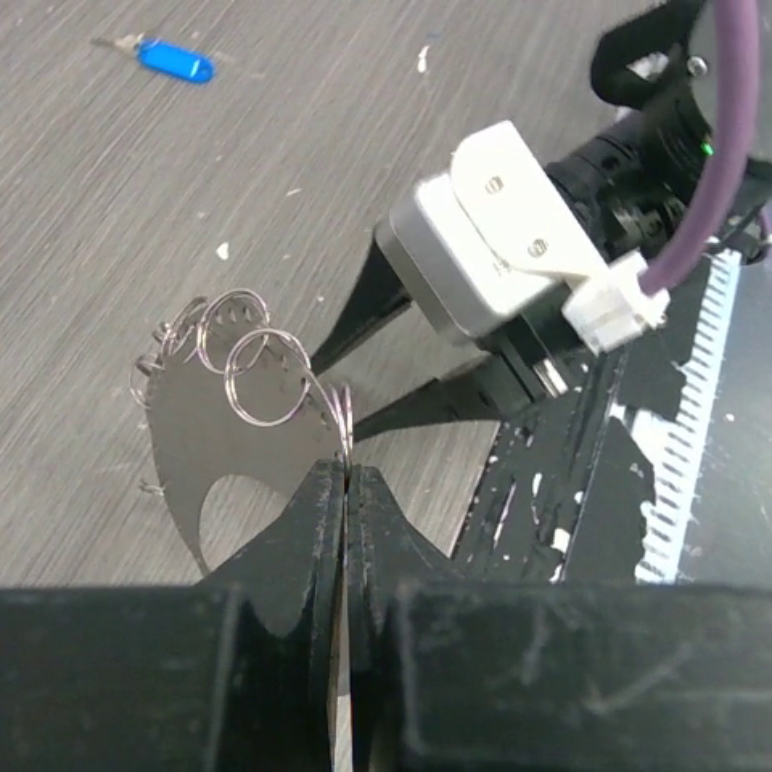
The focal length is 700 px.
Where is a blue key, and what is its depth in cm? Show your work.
Position in the image: (161, 57)
Edge pixels: (138, 49), (212, 74)
Size in pixels = √((212 − 138)² + (74 − 49)²) = 78 px
Physical size ≈ 4.9 cm
Depth = focal length × physical size / size in pixels = 700 × 4.9 / 78 = 44.0 cm
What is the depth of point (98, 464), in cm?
34.3
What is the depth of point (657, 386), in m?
0.448
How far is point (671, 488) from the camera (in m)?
0.421
